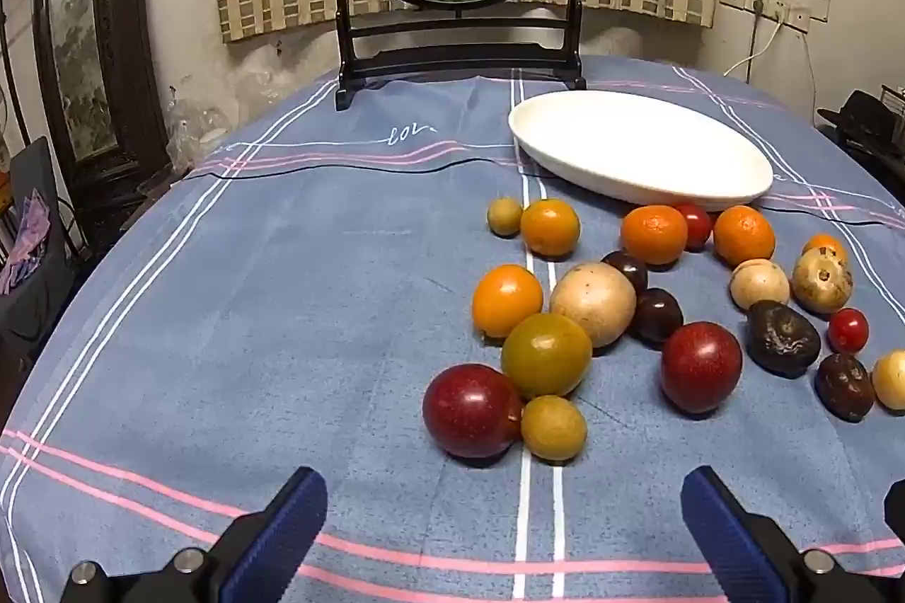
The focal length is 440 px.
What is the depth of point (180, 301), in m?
0.248
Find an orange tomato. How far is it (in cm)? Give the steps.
Pixel: (506, 301)
Edges: (473, 322), (535, 276)
Span in the image = sqrt((535 - 473)^2 + (322 - 276)^2) = 77 px
Actual span ≈ 3.9 cm
Distance = focal length * actual span / span in the image = 440 * 3.9 / 77 = 22.3 cm
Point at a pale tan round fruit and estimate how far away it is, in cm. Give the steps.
Pixel: (593, 305)
Edges: (564, 274), (627, 328)
Span in the image = sqrt((627 - 564)^2 + (328 - 274)^2) = 83 px
Actual span ≈ 4.1 cm
Distance = focal length * actual span / span in the image = 440 * 4.1 / 83 = 21.7 cm
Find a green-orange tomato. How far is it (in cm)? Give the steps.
Pixel: (547, 354)
Edges: (517, 325), (577, 386)
Span in the image = sqrt((577 - 517)^2 + (386 - 325)^2) = 86 px
Actual span ≈ 3.8 cm
Distance = focal length * actual span / span in the image = 440 * 3.8 / 86 = 19.4 cm
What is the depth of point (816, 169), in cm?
40.0
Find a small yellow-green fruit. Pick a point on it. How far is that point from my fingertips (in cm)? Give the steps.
Where the fingertips would meet: pixel (501, 458), depth ≈ 13.1 cm
Small yellow-green fruit: pixel (554, 427), depth ≈ 16.9 cm
Ahead = object depth - fingertip depth = 16.9 - 13.1 = 3.8 cm
Right of the fingertips ≈ 2.1 cm
Down from the fingertips ≈ -0.2 cm
Distance = sqrt(ahead^2 + right^2 + down^2) = sqrt(3.8^2 + 2.1^2 + (-0.2)^2) = 4.3 cm
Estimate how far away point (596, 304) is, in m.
0.205
